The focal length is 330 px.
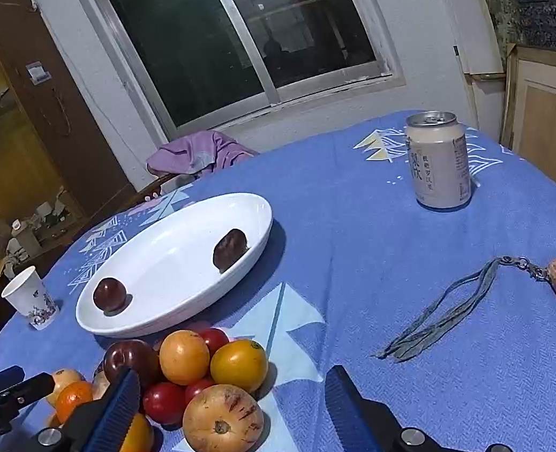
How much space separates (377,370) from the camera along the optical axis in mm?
184

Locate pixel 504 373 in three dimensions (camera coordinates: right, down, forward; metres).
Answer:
(0.138, 0.077, 0.147)

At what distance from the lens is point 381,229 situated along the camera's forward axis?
32.0 cm

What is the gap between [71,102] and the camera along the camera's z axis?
1.240m

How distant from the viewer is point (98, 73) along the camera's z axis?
1.295 m

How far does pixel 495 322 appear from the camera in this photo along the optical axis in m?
0.180

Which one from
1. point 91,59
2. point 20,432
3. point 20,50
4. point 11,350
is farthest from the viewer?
point 91,59

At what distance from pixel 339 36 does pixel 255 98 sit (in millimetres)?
503

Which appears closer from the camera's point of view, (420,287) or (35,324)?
(420,287)

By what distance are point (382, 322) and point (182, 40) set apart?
1602 millimetres

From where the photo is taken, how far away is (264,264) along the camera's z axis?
1.090ft

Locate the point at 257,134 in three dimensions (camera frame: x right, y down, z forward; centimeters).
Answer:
(-8.1, -41.4, 144.4)

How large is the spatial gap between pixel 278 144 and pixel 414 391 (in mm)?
1374

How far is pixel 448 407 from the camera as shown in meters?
0.145

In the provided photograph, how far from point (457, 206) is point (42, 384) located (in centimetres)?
41.7

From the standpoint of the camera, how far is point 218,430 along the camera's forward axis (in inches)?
6.05

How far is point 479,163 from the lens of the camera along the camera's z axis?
1.157ft

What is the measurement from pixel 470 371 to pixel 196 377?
6.93 inches

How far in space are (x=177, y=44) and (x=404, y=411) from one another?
5.496 feet

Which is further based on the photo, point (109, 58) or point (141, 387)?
point (109, 58)

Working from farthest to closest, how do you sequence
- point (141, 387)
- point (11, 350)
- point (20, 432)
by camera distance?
point (11, 350), point (20, 432), point (141, 387)

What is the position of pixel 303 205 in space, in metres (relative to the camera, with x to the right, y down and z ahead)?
(0.032, -0.026, 0.419)

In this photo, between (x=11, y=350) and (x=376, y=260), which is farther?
(x=11, y=350)
